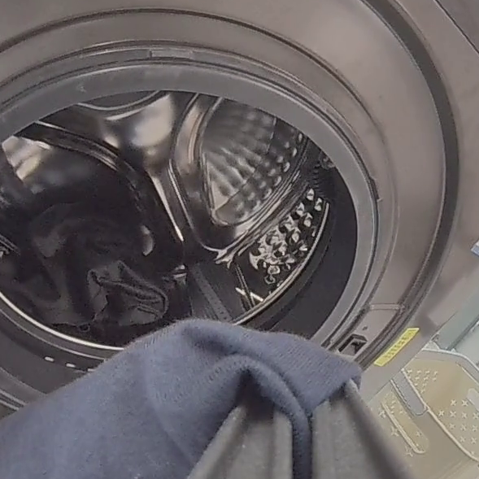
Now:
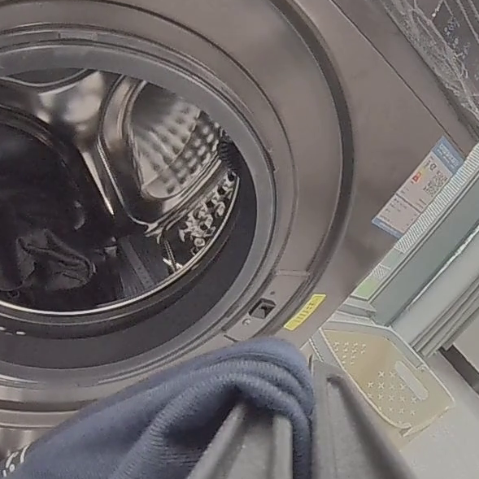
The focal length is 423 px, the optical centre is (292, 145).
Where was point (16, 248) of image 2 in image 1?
[88, 281]
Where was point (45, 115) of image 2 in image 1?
[112, 139]
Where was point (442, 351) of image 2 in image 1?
out of view
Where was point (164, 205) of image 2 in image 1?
[235, 230]
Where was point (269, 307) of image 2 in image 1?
[360, 344]
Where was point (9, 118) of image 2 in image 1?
[74, 142]
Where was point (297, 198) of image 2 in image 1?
[397, 228]
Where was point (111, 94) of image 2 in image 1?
[183, 116]
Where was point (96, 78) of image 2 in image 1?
[166, 99]
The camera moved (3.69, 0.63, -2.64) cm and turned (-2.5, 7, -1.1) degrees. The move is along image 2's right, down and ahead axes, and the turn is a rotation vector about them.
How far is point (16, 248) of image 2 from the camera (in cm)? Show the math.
Same point in image 1: (88, 281)
Lens distortion: too large to triangulate
Estimated depth ~ 36.8 cm
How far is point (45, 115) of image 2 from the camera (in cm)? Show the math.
Same point in image 1: (112, 139)
Lens distortion: too large to triangulate
Estimated depth ~ 48.9 cm
